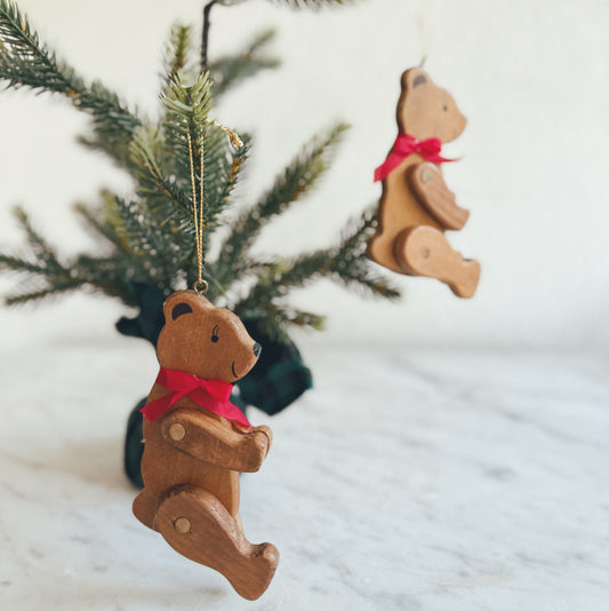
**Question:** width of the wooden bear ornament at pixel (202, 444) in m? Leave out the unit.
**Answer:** 0.04

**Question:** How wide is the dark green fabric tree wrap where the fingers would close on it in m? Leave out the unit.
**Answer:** 0.08

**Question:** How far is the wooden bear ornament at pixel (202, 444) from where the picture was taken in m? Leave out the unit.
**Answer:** 0.34

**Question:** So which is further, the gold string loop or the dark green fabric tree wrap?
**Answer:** dark green fabric tree wrap

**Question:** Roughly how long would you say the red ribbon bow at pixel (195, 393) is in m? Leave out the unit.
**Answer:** 0.04

